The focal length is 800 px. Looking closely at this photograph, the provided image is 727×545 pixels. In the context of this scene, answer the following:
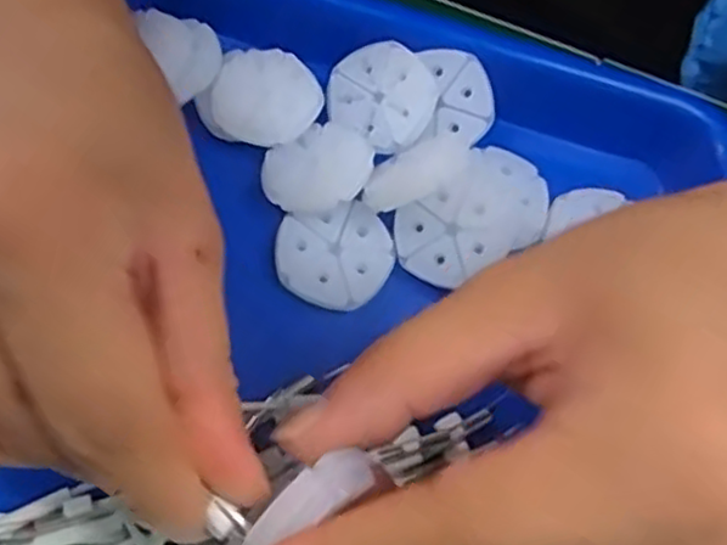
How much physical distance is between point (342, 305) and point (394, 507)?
11.0cm

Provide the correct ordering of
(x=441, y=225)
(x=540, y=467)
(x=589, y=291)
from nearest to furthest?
1. (x=540, y=467)
2. (x=589, y=291)
3. (x=441, y=225)

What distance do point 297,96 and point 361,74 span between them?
0.082 ft

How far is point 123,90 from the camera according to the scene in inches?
7.23

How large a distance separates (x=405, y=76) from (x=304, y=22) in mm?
55

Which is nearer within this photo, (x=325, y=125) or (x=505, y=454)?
(x=505, y=454)

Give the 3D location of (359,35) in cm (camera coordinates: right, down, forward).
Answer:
(-0.2, -9.2, 30.7)

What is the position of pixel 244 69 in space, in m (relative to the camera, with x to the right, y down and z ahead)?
(-0.043, -0.073, 0.281)

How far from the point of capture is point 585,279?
0.598ft

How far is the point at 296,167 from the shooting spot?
0.269m

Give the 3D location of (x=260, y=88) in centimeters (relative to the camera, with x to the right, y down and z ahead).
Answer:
(-3.7, -6.6, 27.9)

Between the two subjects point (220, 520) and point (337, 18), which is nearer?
point (220, 520)

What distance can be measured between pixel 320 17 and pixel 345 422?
0.188 metres

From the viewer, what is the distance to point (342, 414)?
0.580 feet

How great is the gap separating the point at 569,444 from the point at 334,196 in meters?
0.131

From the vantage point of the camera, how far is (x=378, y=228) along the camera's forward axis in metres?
0.271

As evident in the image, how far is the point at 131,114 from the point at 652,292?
4.81 inches

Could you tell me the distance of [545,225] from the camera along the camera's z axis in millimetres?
281

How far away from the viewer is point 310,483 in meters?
0.173

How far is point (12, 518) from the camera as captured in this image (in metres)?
0.226

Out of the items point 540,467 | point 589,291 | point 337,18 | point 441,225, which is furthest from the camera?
point 337,18

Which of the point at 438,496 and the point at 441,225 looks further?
the point at 441,225

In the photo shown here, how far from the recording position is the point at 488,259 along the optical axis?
26.6 cm
